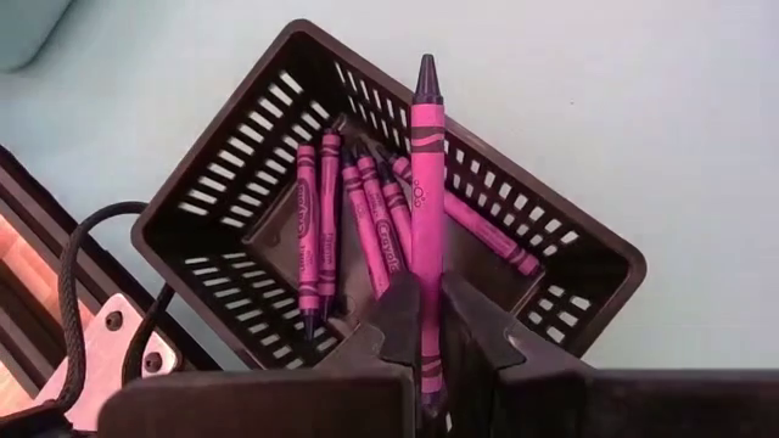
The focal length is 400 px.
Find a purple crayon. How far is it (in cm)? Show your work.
Pixel: (307, 153)
Opposite edges: (307, 145), (307, 337)
Size in the image = 337 - 145 = 192 px
Actual size ≈ 8.2 cm
Distance from the camera = focal length * actual size / size in the image = 400 * 8.2 / 192 = 17.1 cm
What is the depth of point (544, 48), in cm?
16.6
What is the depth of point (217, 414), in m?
0.036
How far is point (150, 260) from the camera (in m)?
0.142
